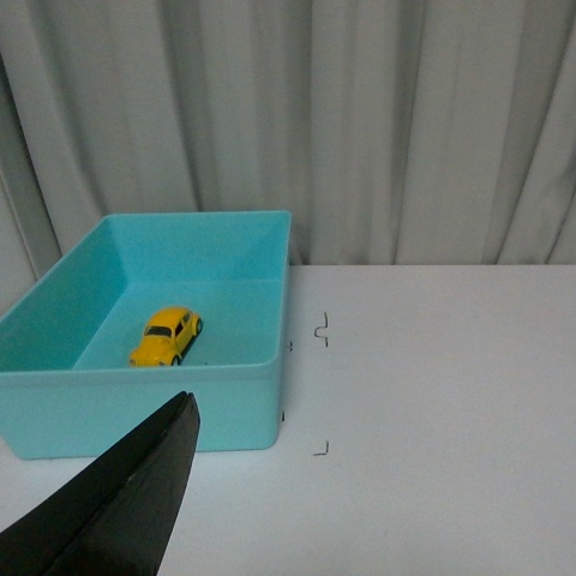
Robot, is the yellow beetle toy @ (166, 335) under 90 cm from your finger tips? yes
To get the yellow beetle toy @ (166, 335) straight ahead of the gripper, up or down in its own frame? down
